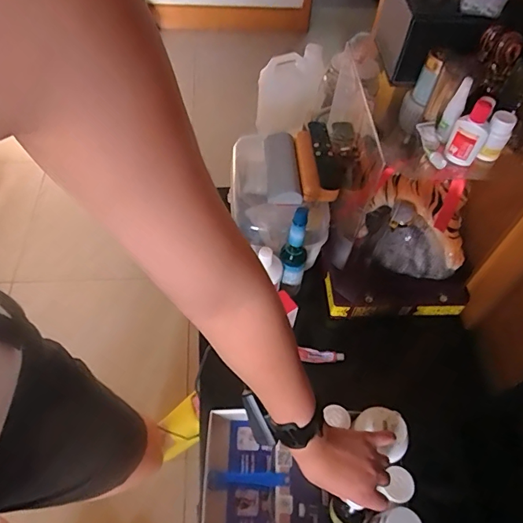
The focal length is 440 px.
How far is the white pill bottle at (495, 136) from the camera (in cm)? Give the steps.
Edge pixels: (507, 111), (487, 162)
Real span ≈ 7.0 cm
Span in pixels = √((507 − 487)² + (162 − 111)²) = 55 px
Distance from the camera = focal length × real span ÷ span in pixels = 440 × 7.0 ÷ 55 = 56.0 cm
